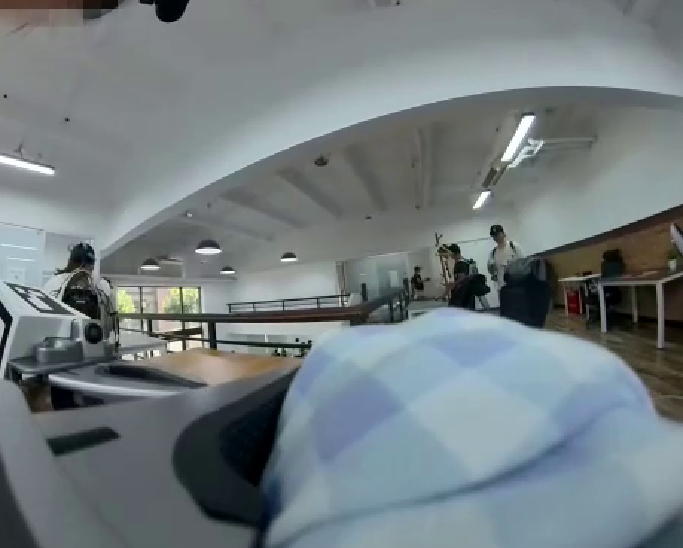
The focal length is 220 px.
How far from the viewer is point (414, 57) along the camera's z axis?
1.064m

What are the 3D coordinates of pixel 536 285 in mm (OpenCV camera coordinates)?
(1237, 88, 1187)

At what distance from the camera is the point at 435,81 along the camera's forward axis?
1.027 m

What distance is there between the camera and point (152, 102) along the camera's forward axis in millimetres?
1680

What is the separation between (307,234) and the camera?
21.354ft

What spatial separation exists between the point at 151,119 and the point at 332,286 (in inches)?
212.04

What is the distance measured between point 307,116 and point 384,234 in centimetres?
486.6

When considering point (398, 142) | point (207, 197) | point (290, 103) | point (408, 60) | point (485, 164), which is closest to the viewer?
point (408, 60)

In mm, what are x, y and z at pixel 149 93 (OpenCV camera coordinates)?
(-2168, -2036, 1556)

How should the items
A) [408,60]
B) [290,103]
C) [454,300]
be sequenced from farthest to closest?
1. [454,300]
2. [290,103]
3. [408,60]

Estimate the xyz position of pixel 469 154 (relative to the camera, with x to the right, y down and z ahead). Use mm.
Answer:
(2429, -2199, 3572)

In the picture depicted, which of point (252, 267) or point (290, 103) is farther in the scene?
point (252, 267)

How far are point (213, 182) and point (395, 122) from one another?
1.482m

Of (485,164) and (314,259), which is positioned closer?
(485,164)

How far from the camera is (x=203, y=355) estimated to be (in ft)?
4.183

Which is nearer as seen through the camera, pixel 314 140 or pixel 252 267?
pixel 314 140

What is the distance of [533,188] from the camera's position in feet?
13.159

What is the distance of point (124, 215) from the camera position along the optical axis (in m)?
2.314

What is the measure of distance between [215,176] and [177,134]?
112.5 centimetres

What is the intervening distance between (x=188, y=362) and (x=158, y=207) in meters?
1.844

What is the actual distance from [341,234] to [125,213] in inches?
197.22

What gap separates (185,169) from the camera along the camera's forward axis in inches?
70.80

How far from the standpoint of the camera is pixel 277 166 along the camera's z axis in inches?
61.15
